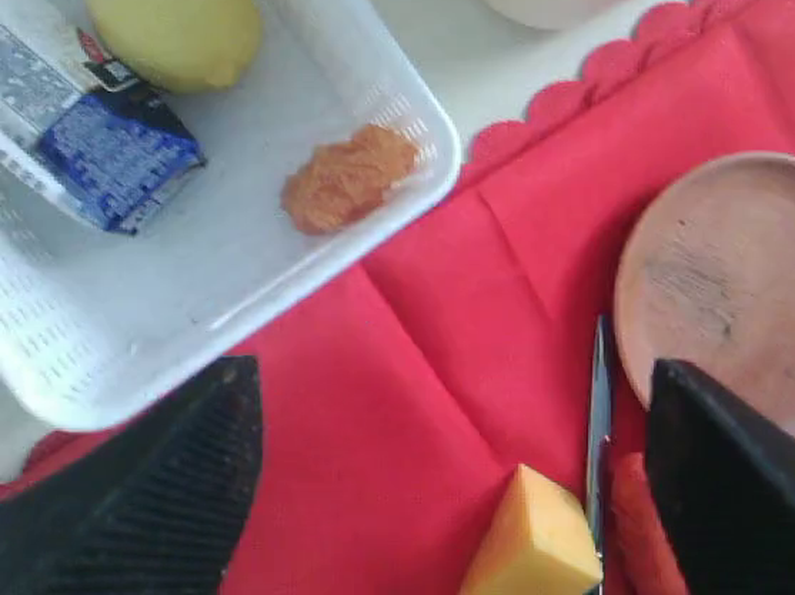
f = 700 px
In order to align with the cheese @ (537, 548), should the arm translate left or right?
right
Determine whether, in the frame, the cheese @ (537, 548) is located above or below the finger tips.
below
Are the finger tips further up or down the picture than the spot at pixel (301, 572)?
up
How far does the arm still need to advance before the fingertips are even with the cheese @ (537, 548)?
approximately 0.109m
